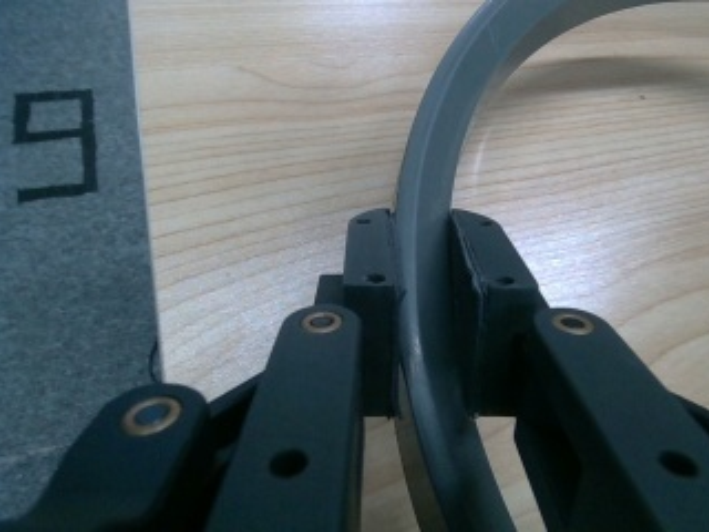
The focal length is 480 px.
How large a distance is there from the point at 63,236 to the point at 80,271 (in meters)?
0.069

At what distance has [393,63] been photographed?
0.567 ft

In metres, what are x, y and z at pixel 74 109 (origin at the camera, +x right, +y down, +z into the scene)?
(-0.489, -0.275, 0.879)

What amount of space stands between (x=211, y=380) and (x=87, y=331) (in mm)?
712

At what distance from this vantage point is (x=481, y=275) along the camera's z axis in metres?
0.081

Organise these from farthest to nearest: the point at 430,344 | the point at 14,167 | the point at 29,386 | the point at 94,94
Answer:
the point at 94,94 > the point at 14,167 > the point at 29,386 > the point at 430,344

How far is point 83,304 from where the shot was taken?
0.753 m

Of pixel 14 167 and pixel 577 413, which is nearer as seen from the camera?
pixel 577 413

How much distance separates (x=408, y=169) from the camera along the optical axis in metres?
0.105

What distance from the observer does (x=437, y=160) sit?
4.17 inches

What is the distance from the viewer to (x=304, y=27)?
175mm

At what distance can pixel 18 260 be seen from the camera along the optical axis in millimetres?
769

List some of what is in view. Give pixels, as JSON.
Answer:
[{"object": "ring", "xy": [435, 220]}]

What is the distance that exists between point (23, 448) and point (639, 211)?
2.593 feet

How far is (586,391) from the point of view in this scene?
6.0cm

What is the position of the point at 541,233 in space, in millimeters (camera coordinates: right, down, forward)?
(61, -10, 152)

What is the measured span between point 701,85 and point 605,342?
0.180m

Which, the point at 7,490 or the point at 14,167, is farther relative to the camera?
the point at 14,167
